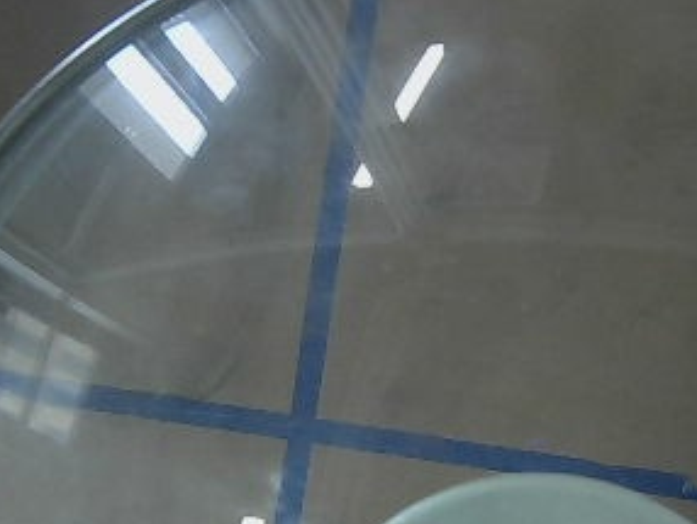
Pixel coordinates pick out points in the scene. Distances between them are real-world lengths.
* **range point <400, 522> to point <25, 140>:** 9.9cm
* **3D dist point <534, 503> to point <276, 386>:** 19.4cm
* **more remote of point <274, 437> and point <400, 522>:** Point <274, 437>
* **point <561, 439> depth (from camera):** 39.2cm
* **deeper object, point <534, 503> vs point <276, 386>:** Point <276, 386>
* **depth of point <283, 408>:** 34.0cm
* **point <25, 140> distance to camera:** 20.5cm
